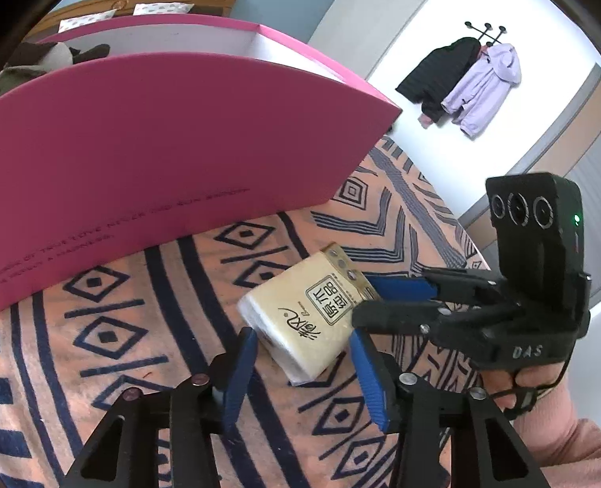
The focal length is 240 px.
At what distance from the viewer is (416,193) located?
0.348m

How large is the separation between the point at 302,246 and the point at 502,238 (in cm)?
16.0

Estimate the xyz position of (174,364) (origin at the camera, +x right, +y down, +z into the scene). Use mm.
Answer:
(-63, 57, 97)

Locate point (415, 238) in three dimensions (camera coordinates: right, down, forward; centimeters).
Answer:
(13.5, -0.9, 26.5)

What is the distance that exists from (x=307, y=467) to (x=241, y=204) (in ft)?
0.523

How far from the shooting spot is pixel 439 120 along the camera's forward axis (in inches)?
46.35

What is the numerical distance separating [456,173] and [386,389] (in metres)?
1.546

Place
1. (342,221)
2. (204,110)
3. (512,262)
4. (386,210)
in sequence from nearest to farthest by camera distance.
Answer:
(204,110) → (512,262) → (342,221) → (386,210)

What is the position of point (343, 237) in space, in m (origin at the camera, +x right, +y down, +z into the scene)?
(0.037, -0.006, 0.207)

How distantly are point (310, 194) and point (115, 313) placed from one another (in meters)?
0.158

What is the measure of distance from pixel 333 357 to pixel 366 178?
23.1 centimetres

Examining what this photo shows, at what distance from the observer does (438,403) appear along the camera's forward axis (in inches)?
2.19

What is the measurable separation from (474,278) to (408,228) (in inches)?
4.86

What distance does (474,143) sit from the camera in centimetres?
107.7

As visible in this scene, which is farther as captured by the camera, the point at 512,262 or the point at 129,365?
the point at 512,262

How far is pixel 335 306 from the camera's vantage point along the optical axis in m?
0.129

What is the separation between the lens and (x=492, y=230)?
109.7cm

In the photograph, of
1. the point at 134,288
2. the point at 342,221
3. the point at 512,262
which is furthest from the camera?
the point at 342,221

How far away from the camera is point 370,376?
0.080 meters

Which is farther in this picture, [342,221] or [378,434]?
[342,221]

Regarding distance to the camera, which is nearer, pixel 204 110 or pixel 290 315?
pixel 204 110

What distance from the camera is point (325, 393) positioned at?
0.395 ft

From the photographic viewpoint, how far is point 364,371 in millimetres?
88
